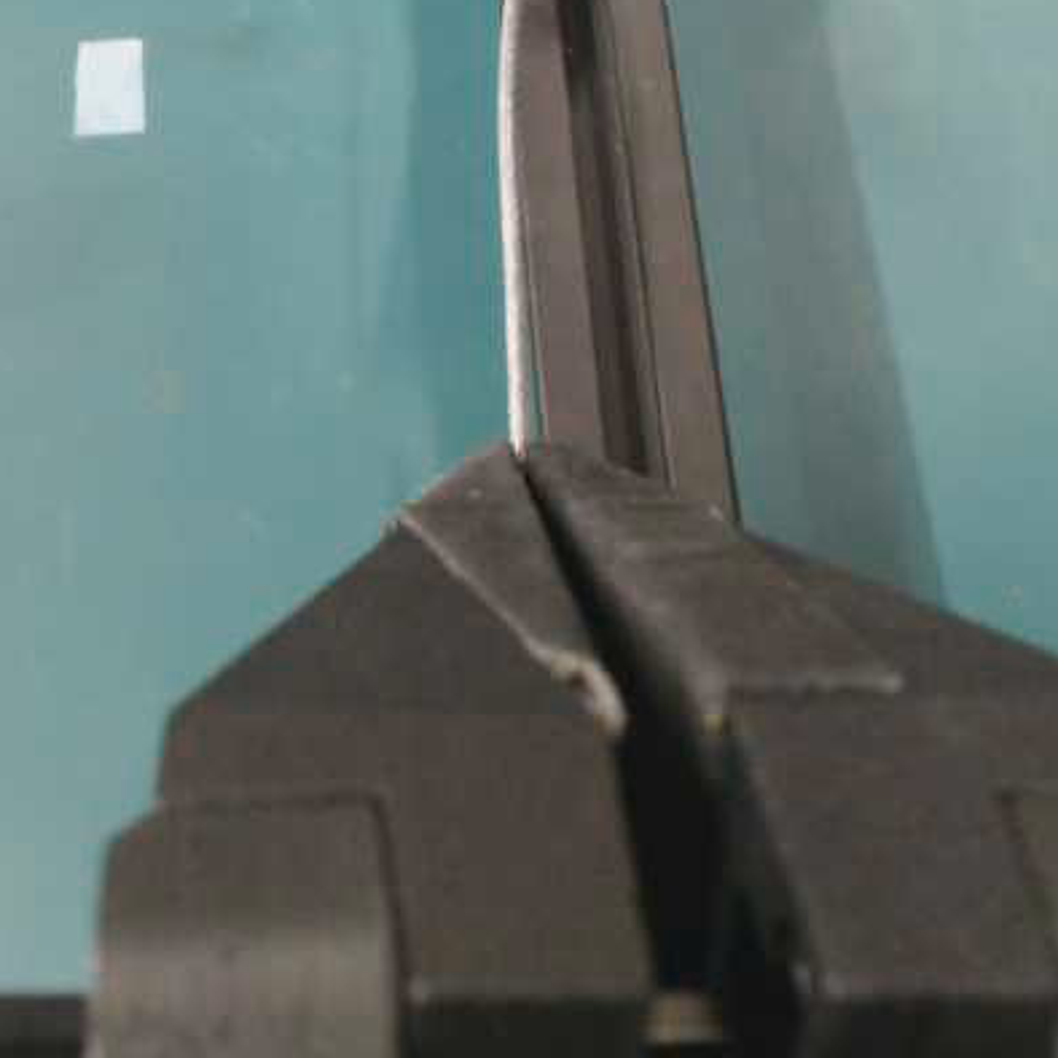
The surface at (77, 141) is 0.00 metres above the work surface.
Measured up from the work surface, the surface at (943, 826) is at 0.14 metres.
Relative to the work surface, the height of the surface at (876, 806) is 0.14 metres.
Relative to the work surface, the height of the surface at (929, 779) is 0.14 metres.
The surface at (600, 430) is 0.04 metres above the work surface.
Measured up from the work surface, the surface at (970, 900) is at 0.14 metres.
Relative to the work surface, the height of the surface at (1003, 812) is 0.14 metres.
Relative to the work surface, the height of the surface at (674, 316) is 0.04 metres.
